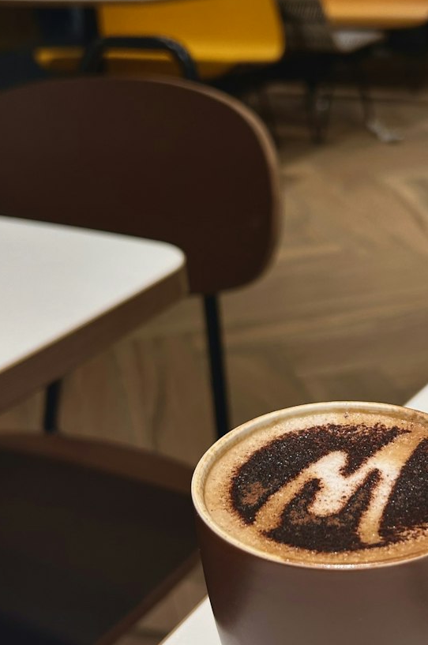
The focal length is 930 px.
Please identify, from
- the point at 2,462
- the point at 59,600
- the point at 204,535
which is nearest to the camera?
the point at 204,535

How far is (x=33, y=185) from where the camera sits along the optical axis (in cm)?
127

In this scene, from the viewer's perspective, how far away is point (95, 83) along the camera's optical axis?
1205 mm

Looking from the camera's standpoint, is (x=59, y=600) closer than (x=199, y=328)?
Yes

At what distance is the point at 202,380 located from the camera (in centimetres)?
222

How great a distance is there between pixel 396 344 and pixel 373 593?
2.12m

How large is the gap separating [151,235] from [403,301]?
1486 mm

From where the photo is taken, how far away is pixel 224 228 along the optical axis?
3.93 ft

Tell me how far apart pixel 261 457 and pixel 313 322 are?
7.25 feet

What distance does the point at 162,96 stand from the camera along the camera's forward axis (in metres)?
1.17

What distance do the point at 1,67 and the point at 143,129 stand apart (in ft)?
10.8

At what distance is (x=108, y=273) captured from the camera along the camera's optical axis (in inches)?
29.3

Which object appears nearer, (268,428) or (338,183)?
(268,428)

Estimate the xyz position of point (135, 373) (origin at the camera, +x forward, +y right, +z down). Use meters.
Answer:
(2.31, -0.19, 0.13)

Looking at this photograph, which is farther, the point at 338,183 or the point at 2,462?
the point at 338,183

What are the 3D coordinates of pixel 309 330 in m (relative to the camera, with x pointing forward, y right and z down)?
(2.46, 0.25, 0.02)

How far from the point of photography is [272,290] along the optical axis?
2.75 meters

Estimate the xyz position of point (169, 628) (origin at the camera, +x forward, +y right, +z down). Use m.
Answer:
(1.38, -0.07, 0.46)

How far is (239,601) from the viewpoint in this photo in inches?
11.0

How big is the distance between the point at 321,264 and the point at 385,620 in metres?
2.67

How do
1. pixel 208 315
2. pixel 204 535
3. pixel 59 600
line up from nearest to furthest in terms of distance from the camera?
pixel 204 535 < pixel 59 600 < pixel 208 315

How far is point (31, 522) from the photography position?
93cm

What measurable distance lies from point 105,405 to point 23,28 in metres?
2.70
